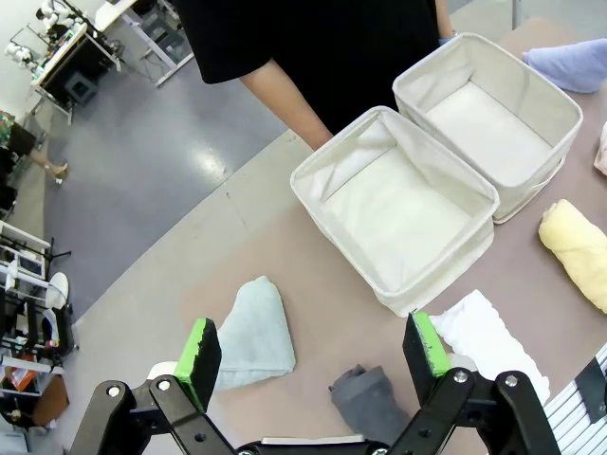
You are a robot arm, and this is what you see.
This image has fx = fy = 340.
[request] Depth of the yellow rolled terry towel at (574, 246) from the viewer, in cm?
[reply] Approx. 39.7cm
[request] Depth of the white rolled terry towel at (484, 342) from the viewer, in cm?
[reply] Approx. 40.8cm
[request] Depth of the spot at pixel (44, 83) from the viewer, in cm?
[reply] Approx. 318.3cm
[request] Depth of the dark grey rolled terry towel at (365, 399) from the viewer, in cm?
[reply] Approx. 45.2cm
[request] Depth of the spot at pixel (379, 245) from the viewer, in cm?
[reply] Approx. 59.1cm
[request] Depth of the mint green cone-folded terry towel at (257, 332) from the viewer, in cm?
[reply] Approx. 53.5cm
